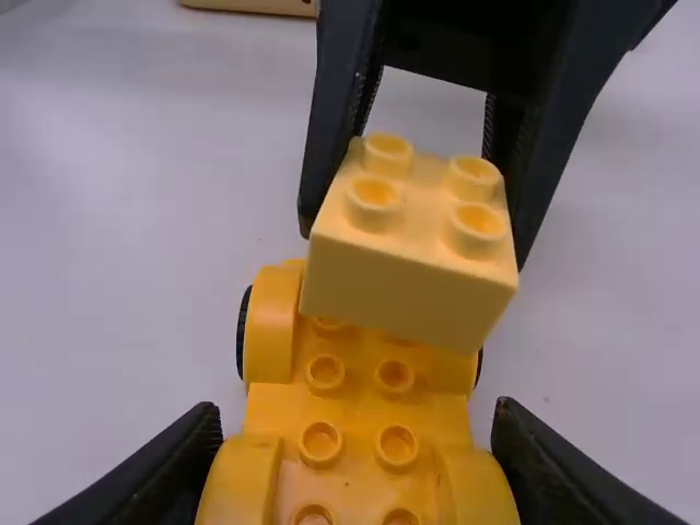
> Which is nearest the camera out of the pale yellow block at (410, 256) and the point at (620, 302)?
The pale yellow block at (410, 256).
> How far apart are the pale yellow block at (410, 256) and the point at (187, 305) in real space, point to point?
About 97mm.
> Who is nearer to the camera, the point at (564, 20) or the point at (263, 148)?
The point at (564, 20).
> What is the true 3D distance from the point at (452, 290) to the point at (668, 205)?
About 184mm.
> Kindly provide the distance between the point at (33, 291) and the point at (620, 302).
About 201mm.
